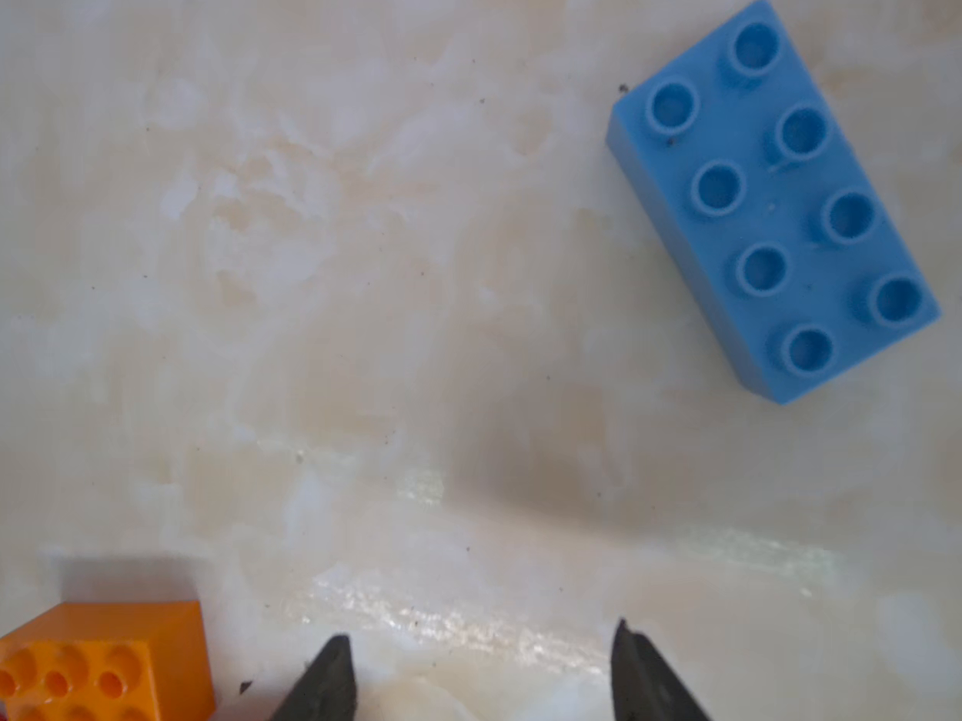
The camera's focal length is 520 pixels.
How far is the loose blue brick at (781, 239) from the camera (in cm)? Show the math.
Real size ≈ 6.4 cm
Edge pixels: (678, 56), (852, 366)
Size in the image = √((852 − 678)² + (366 − 56)²) = 355 px
Distance from the camera = focal length × real size ÷ size in the image = 520 × 6.4 ÷ 355 = 9.4 cm
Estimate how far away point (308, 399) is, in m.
0.137
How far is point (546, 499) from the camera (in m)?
0.130
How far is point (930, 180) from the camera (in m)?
0.111
